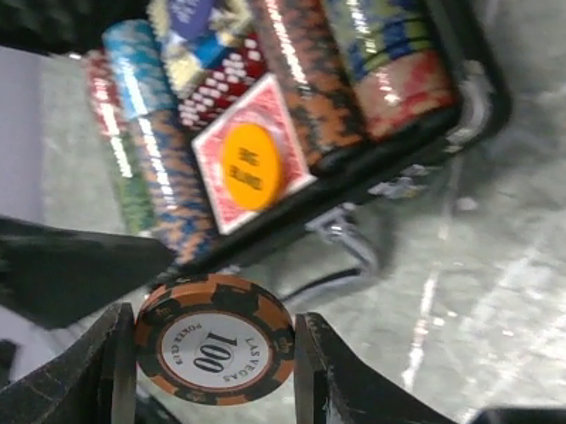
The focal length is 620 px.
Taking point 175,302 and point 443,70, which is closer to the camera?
point 175,302

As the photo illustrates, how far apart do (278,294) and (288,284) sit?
13 mm

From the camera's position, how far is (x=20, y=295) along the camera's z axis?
0.230 metres

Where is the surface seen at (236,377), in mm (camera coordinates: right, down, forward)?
(-12, 42, 152)

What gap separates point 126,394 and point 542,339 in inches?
8.38

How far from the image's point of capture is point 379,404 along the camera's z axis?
8.4cm

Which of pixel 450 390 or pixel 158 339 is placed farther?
pixel 450 390

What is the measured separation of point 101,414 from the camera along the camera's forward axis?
0.302 ft

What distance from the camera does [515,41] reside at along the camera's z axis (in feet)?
0.862

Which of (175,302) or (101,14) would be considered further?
(101,14)

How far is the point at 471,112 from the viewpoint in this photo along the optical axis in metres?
0.242

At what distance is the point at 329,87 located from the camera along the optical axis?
28.8cm

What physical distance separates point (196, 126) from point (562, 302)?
236 mm

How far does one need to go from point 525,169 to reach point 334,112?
0.086m

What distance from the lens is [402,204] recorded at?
12.36 inches

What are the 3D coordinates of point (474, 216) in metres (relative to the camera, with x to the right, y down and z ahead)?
(0.086, 0.002, 0.284)

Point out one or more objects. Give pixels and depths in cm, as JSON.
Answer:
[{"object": "red-backed card deck", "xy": [209, 153], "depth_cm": 38.7}]

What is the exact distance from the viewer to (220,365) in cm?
15.0
